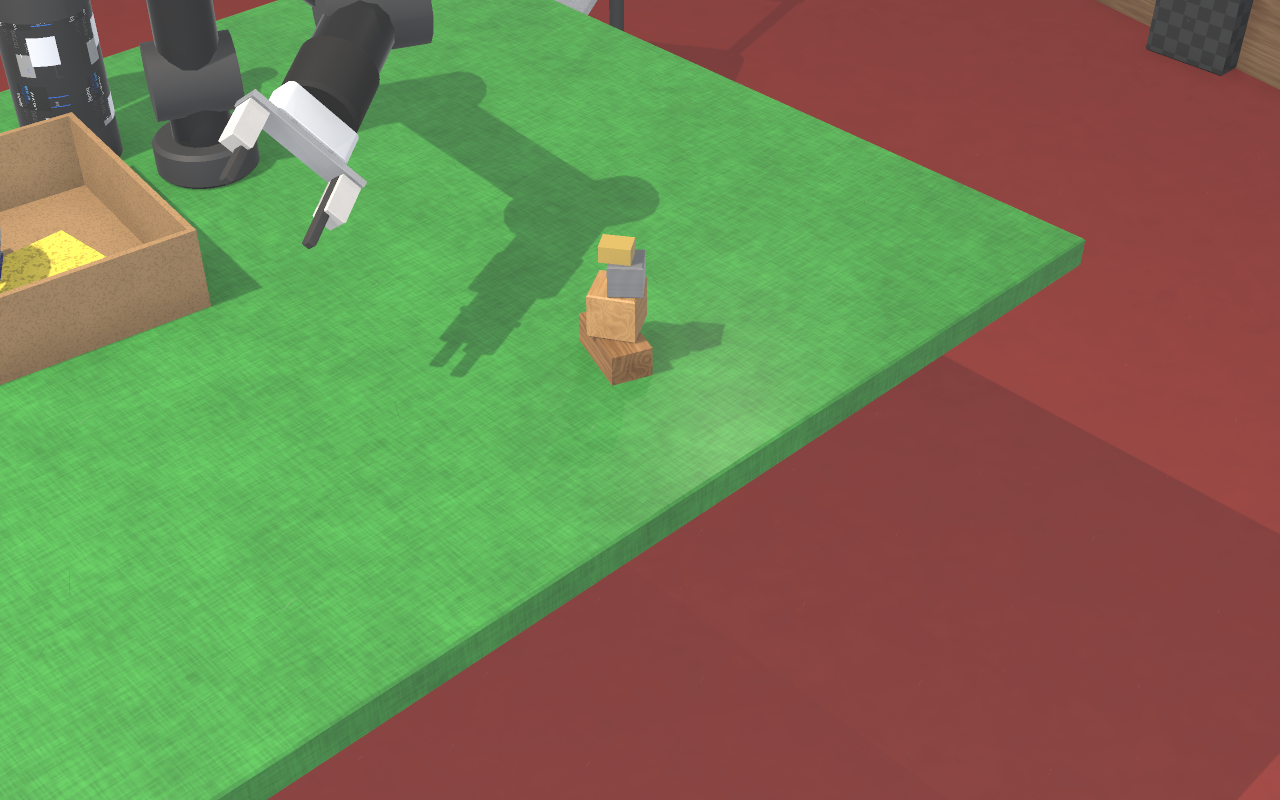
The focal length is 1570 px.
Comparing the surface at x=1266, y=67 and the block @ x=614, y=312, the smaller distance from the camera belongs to the block @ x=614, y=312.
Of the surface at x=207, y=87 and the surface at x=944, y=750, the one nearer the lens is the surface at x=207, y=87.
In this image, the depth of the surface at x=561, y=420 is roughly 4 feet.
